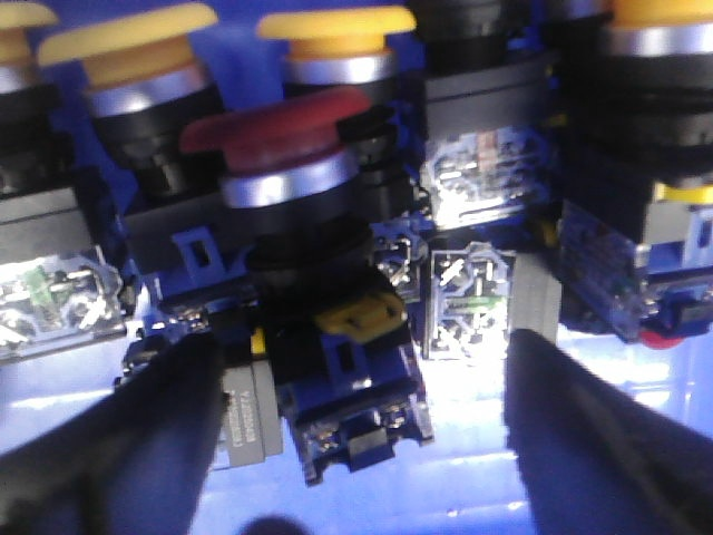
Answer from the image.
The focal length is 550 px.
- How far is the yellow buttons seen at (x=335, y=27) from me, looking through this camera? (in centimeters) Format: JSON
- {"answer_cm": 12.0}
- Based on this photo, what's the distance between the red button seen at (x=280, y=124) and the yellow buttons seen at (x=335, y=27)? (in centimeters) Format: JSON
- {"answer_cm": 3.1}
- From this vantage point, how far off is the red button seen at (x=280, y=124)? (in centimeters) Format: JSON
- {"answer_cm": 10.3}
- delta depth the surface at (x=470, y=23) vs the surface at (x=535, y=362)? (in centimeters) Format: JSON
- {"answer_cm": 2.6}
